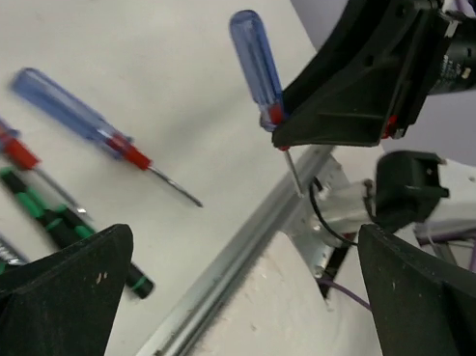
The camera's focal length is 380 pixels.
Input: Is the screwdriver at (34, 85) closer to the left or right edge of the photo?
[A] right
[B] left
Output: B
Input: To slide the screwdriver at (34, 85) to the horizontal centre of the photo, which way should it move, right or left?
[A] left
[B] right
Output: B
